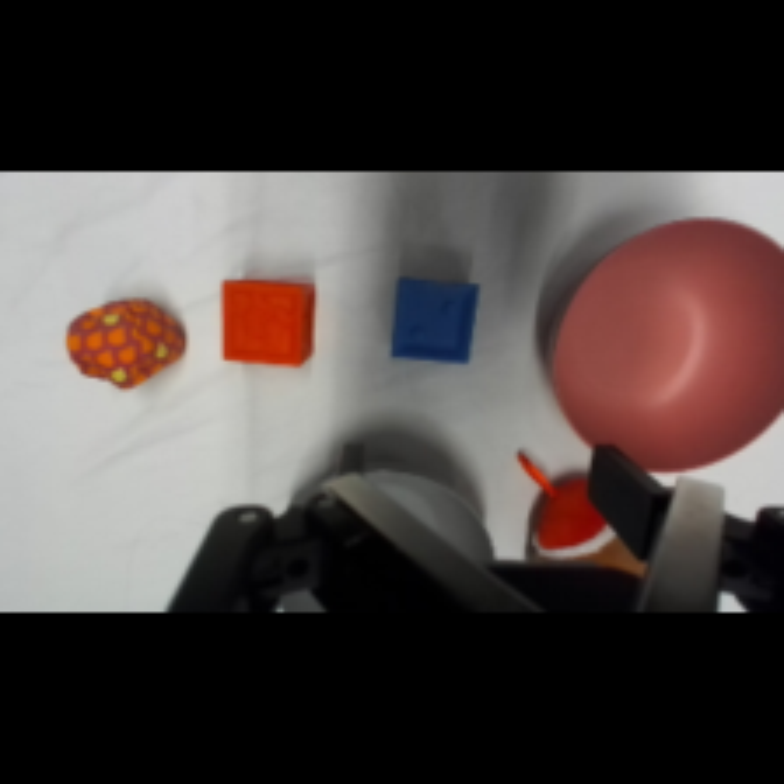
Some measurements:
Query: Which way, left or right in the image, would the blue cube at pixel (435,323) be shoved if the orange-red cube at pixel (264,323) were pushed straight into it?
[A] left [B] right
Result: [B]
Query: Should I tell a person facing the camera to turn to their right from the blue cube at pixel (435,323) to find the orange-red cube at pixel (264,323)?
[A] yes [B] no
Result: [A]
